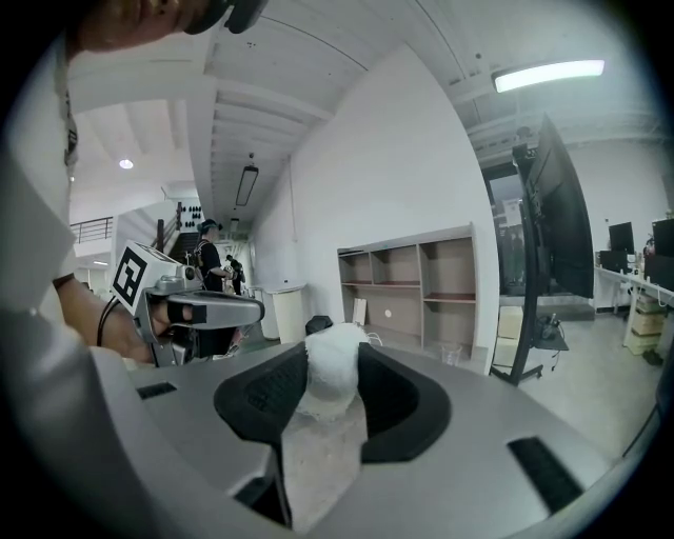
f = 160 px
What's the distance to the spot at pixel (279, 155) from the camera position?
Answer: Around 2.006 m.
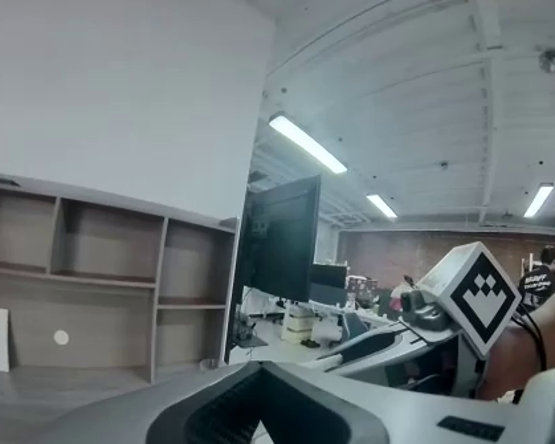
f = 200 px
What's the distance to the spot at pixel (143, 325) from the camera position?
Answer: Around 0.557 m.
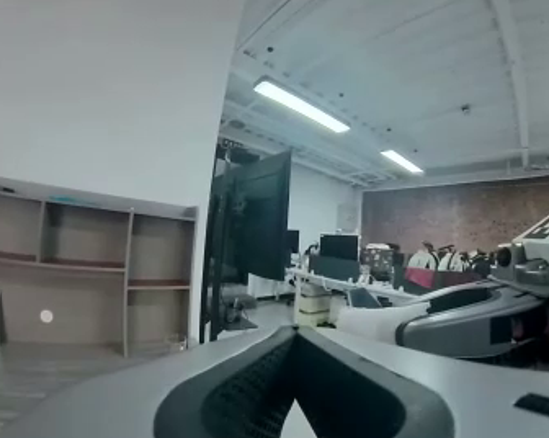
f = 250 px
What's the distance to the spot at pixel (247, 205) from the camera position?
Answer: Around 1.566 m.
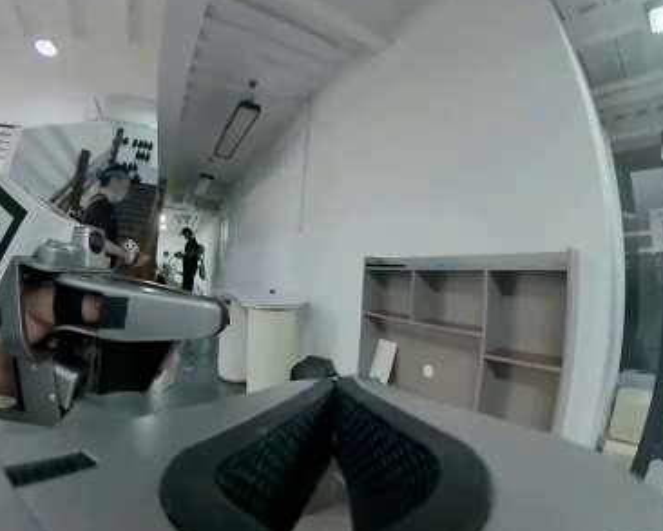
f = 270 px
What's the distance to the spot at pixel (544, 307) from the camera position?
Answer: Around 0.740 m.
